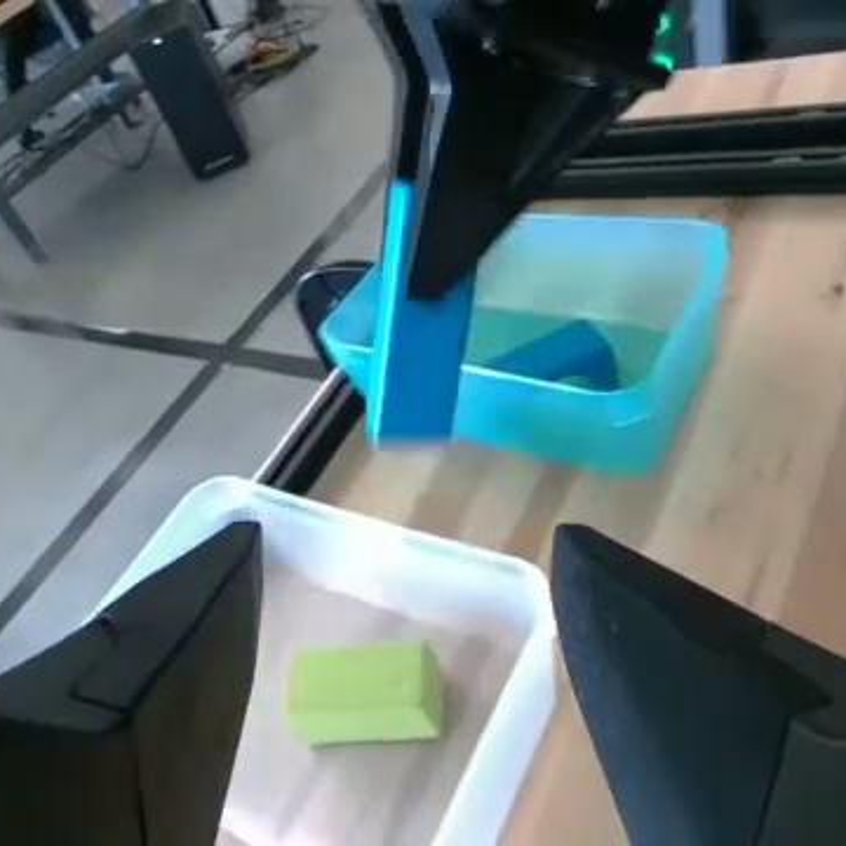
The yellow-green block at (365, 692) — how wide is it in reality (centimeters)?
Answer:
About 3.9 centimeters
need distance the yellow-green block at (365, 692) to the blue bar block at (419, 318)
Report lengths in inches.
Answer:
About 6.9 inches
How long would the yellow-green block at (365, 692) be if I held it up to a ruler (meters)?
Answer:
About 0.066 meters
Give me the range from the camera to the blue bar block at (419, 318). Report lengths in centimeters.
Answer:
About 19.1 centimeters
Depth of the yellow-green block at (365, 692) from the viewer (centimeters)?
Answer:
About 30.6 centimeters
